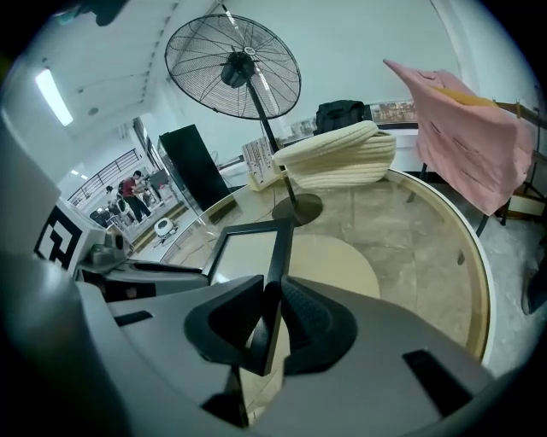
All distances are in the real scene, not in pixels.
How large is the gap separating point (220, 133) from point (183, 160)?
1043 millimetres

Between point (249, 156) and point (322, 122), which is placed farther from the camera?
point (322, 122)

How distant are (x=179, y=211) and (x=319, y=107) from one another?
3.02m

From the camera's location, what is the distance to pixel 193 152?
1110 mm

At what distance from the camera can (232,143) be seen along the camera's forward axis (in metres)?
1.81

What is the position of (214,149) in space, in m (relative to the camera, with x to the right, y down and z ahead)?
(-1.097, -1.193, 2.096)

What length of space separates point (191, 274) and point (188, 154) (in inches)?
54.50

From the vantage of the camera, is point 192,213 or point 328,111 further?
point 192,213

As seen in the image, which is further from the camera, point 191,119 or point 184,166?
point 191,119

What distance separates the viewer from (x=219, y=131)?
1744 mm

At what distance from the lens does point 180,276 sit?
10.9 centimetres

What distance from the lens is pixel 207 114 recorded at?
161.0cm

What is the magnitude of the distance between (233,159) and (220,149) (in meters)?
0.33

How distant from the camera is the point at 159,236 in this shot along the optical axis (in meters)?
1.64

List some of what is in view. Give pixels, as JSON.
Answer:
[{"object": "bar", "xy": [271, 309]}, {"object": "black pedestal fan", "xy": [232, 67]}]

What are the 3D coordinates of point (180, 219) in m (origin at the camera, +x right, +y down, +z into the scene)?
(-1.767, 0.092, 2.139)

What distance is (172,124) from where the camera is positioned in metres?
1.85

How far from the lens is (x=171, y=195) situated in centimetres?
260.8
